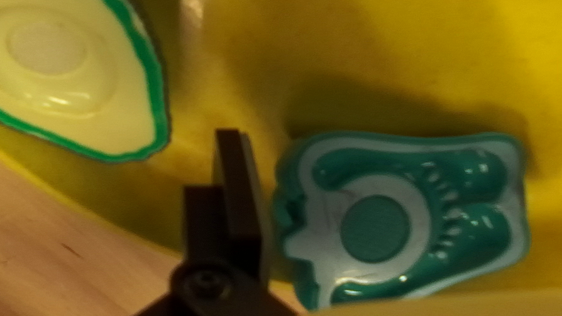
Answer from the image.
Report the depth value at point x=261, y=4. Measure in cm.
15 cm

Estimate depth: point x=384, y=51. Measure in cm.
16 cm

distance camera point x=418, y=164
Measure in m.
0.16 m

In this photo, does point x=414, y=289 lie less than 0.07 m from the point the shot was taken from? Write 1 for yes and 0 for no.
0

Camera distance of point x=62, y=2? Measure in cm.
12 cm

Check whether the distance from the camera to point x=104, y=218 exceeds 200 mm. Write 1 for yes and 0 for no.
0

